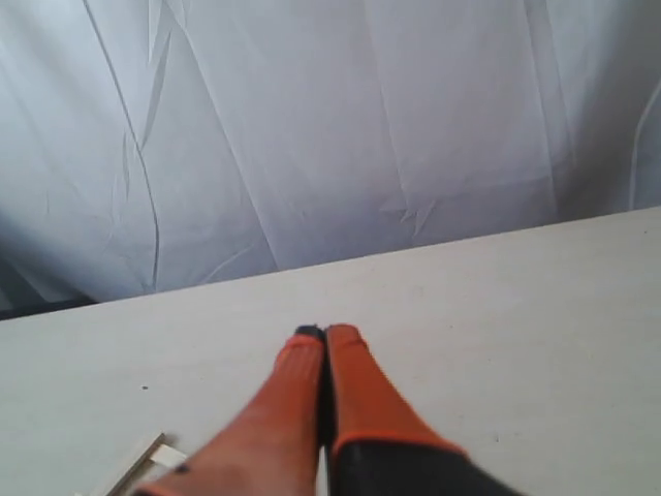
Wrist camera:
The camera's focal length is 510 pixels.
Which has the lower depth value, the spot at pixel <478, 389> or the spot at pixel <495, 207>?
the spot at pixel <478, 389>
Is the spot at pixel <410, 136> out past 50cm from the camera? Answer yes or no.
yes
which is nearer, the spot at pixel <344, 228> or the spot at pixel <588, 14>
the spot at pixel <588, 14>
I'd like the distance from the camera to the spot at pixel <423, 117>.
around 73.9cm
